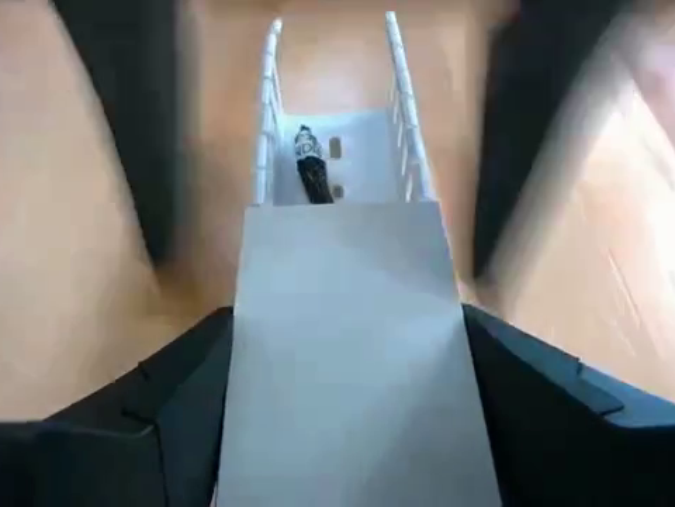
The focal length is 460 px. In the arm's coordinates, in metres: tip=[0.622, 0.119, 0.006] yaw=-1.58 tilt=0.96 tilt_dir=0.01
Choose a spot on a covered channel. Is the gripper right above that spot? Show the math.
Covered channel: at (346, 324)
Where the gripper would land: (361, 332)
Gap right in the image ≈ -0.005 m
Gap up in the image ≈ -0.006 m
Image right, in the arm's axes = (cos(yaw), sin(yaw)) = (cos(-1.58), sin(-1.58)) = (-0.009, -1.000)
Image up, in the arm's axes = (-sin(yaw), cos(yaw)) = (1.000, -0.009)
Move = gap right × image right + gap up × image up = -0.005 × (-0.009, -1.000) + (-0.006) × (1.000, -0.009) = (-0.006, 0.005) m
New position = tip + move = (0.622, 0.119) + (-0.006, 0.005) = (0.616, 0.124) m
Distance to move = √((-0.006)² + 0.005²) = 0.008 m
Lined up (within 0.02 m)? 0.008 < 0.02, so yes
